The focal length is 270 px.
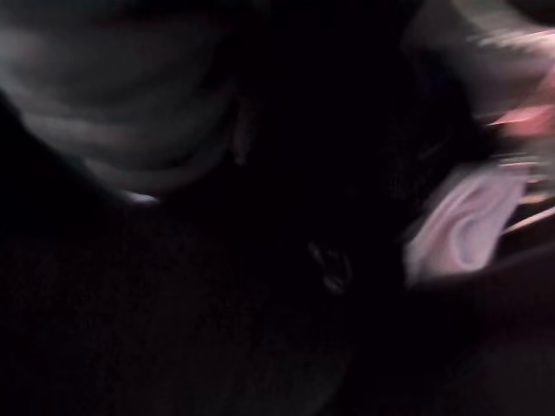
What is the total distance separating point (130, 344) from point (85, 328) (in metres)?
0.012

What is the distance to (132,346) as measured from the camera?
0.233 feet

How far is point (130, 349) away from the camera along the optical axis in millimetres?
71

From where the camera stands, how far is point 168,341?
0.239 feet

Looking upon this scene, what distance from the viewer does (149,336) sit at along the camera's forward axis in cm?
7.2

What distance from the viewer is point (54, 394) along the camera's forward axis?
0.209 ft

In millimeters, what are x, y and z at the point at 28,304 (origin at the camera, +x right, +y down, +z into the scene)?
(-57, 20, 66)

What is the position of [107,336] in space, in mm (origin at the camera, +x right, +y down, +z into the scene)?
(-40, 29, 70)

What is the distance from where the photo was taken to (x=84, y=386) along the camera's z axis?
64 mm

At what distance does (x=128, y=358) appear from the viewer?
0.230 ft

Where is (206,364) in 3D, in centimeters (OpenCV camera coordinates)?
(-1.5, 3.8, 7.3)

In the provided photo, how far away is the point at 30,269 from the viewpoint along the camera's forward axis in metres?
0.070

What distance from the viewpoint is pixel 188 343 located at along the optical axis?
0.240 feet
